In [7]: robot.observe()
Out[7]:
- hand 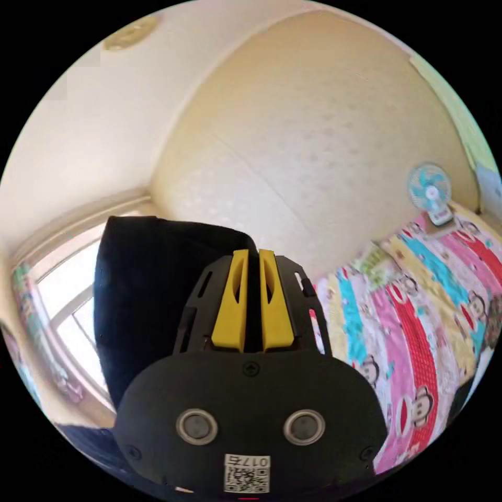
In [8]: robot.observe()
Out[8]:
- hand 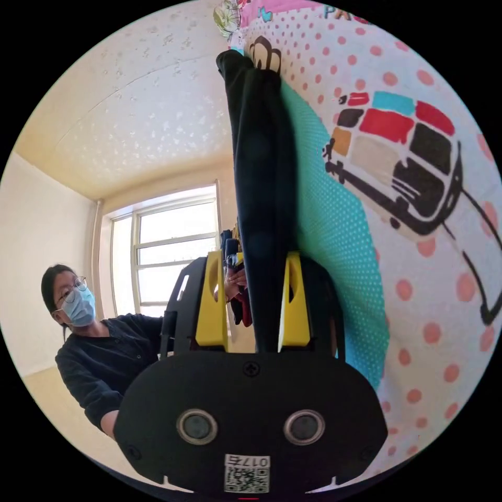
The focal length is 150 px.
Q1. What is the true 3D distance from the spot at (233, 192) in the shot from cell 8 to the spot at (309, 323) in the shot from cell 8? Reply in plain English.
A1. As the crow flies, the spot at (233, 192) in the shot from cell 8 to the spot at (309, 323) in the shot from cell 8 is 1.690 m.

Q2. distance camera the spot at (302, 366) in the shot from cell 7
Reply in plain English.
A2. From where the picture was taken, the spot at (302, 366) in the shot from cell 7 is about 0.044 m away.

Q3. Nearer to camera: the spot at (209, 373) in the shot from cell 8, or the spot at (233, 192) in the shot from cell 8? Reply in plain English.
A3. Between the spot at (209, 373) in the shot from cell 8 and the spot at (233, 192) in the shot from cell 8, the lens is nearest to the spot at (209, 373) in the shot from cell 8.

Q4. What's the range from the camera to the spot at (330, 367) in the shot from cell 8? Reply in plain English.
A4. The spot at (330, 367) in the shot from cell 8 is at a depth of 0.041 m.

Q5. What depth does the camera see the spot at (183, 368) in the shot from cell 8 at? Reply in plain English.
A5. The photo places the spot at (183, 368) in the shot from cell 8 at a depth of 0.042 m.

